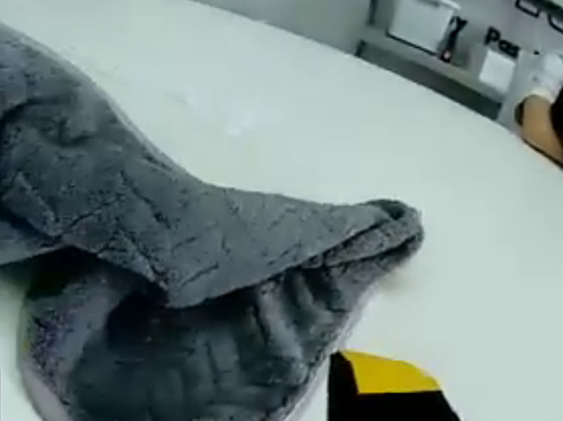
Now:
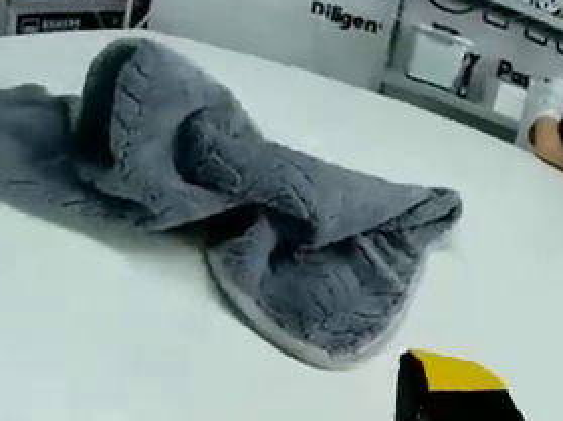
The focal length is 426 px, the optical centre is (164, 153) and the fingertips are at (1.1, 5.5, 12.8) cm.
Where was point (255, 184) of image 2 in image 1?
[73, 225]
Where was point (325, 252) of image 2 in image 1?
[195, 314]
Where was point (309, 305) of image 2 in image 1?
[138, 410]
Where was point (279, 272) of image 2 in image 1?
[115, 346]
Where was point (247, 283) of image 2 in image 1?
[51, 369]
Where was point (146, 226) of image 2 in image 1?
out of view
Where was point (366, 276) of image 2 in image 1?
[250, 354]
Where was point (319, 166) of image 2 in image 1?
[194, 189]
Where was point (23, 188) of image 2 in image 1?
out of view
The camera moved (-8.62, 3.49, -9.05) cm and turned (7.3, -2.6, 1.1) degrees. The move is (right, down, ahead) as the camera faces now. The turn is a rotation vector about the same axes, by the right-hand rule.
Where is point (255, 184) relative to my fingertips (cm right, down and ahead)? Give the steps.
Same point in image 1: (73, 225)
Lens distortion: small
With the camera's turn undone = (73, 225) rotated by (-7.3, 2.6, -1.1) degrees = (93, 283)
Shift in x = 93 - 255 = -162 px
Pixels from centre = 93 - 164 = -71 px
Depth = (focal length × move right - pixels from centre × move ahead) / shift = (426 × (-8.62) - (-71) × (-9.05)) / (-162) = (-3672.12 - 642.55) / (-162) = -4314.67 / (-162) = 26.6 cm
Right of the camera = (x - centre x) × depth / focal length = (255 - 164) × 26.6 / 426 = 5.7 cm
Down from the camera = (y - centre y) × depth / focal length = (184 - 153) × 26.6 / 426 = 1.9 cm
From the fingertips = (right, down, depth) - fingertips = (5.7, 1.9, 26.6) - (1.1, 5.5, 12.8) = (4.6, -3.6, 13.8) cm
Between the fingers? no
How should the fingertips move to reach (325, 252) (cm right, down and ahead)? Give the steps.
Same point in image 1: (195, 314)
Lens distortion: large, but it mostly cancels out here
With the camera's turn undone = (195, 314) rotated by (-7.3, 2.6, -1.1) degrees = (221, 380)
Shift in y = 380 - 252 = 128 px
Pixels from centre = 380 - 153 = 227 px
Depth = (focal length × move down - pixels from centre × move ahead) / shift = (426 × 3.49 - 227 × (-9.05)) / 128 = (1486.74 - (-2054.35)) / 128 = 3541.09 / 128 = 27.7 cm
Right of the camera ≈ 11.3 cm
Down from the camera ≈ 7.0 cm
From the fingertips = (right, down, depth) - fingertips = (11.3, 7.0, 27.7) - (1.1, 5.5, 12.8) = (10.2, 1.5, 14.9) cm
Between the fingers? no
